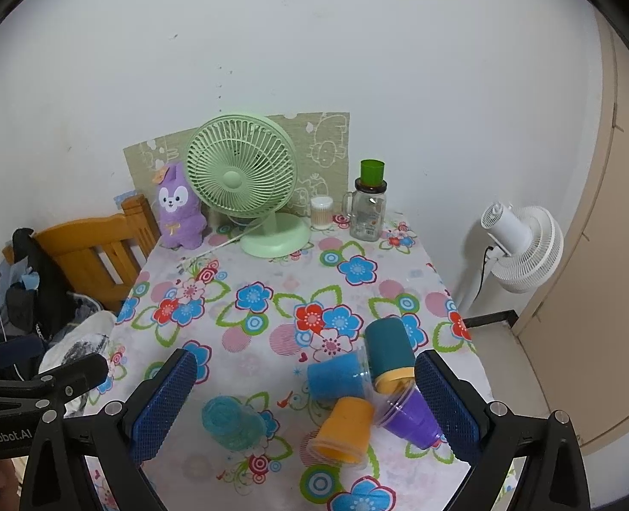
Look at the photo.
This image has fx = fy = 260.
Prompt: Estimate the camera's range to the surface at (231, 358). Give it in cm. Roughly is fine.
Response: roughly 39 centimetres

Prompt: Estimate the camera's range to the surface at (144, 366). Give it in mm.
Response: roughly 369 millimetres

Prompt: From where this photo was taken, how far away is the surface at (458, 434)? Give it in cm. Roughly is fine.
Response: roughly 6 centimetres

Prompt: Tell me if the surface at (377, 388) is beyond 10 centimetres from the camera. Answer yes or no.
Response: yes

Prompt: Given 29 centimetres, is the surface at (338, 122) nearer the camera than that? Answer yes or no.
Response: no

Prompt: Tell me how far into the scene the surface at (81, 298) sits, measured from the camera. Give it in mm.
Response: roughly 747 millimetres

